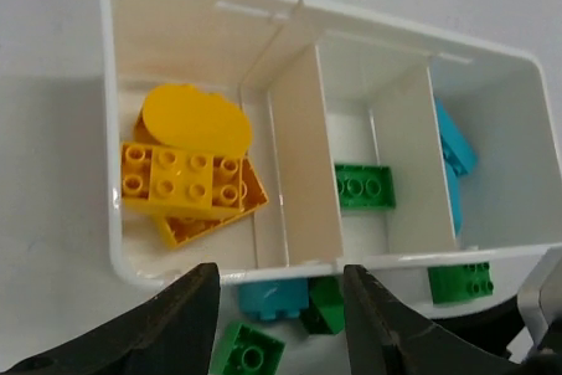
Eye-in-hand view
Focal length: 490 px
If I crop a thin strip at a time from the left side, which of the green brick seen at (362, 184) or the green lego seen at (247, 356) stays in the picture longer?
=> the green brick
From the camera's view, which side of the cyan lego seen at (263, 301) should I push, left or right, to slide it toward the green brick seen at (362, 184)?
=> left
